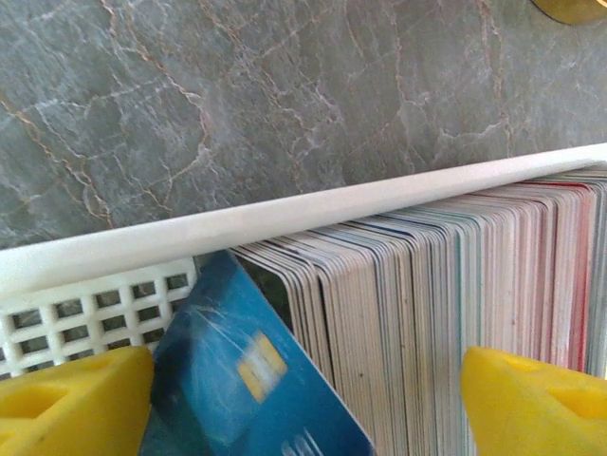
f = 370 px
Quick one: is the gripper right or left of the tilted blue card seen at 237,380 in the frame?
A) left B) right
B
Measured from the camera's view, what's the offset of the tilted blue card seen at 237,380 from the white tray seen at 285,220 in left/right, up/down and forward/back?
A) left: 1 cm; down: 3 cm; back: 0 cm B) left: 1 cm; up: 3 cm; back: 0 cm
A
